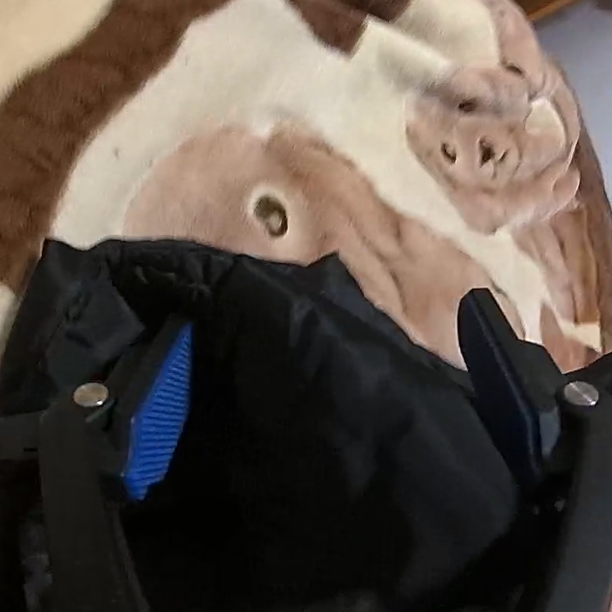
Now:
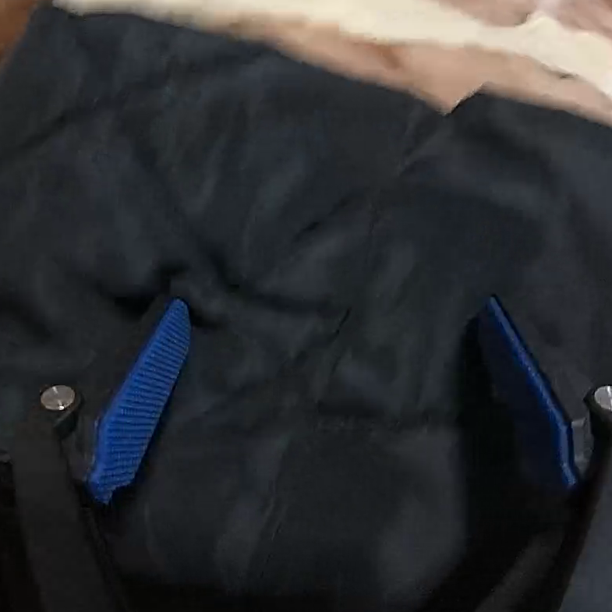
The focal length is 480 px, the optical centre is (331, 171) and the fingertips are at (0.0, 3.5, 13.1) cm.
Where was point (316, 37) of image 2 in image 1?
[356, 185]
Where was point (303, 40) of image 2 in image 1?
[345, 182]
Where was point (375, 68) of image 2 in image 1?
[385, 232]
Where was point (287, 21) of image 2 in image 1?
[342, 159]
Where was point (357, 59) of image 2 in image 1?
[373, 218]
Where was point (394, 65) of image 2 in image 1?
[397, 236]
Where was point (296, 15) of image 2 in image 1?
[350, 158]
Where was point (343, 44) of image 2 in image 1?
[372, 200]
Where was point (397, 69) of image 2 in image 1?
[397, 241]
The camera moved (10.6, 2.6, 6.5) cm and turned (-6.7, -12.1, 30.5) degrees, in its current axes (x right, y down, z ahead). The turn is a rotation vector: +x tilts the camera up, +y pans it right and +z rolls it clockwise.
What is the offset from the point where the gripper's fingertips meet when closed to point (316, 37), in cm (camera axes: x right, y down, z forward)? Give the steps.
Match in image 1: (356, 185)
Lens distortion: small
Without the rotation = (356, 185) rotated by (6.7, 12.1, -30.5) degrees = (445, 88)
Parallax in x = 445 - 316 = 129 px
Pixels from centre = 445 - 331 = 114 px
Depth = (focal length × move right - pixels from centre × move ahead) / parallax = (480 × 10.6 - 114 × 6.5) / 129 = (5088 - 741) / 129 = 4347 / 129 = 33.7 cm
Right of the camera ≈ -1.0 cm
Down from the camera ≈ -9.7 cm
Offset = (right, down, depth) - fingertips = (-1.0, -9.7, 33.7) - (0.0, 3.5, 13.1) = (-1.0, -13.2, 20.6) cm
If I closed now, would that point be between the fingertips? no
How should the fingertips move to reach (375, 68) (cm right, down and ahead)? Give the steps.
Match in image 1: (385, 232)
Lens distortion: small
Without the rotation = (385, 232) rotated by (6.7, 12.1, -30.5) degrees = (497, 115)
Parallax in x = 497 - 375 = 122 px
Pixels from centre = 497 - 331 = 166 px
Depth = (focal length × move right - pixels from centre × move ahead) / parallax = (480 × 10.6 - 166 × 6.5) / 122 = (5088 - 1079) / 122 = 4009 / 122 = 32.9 cm
Right of the camera ≈ 3.1 cm
Down from the camera ≈ -7.2 cm
Offset = (right, down, depth) - fingertips = (3.1, -7.2, 32.9) - (0.0, 3.5, 13.1) = (3.1, -10.7, 19.8) cm
If I closed now, would that point be between the fingertips? no
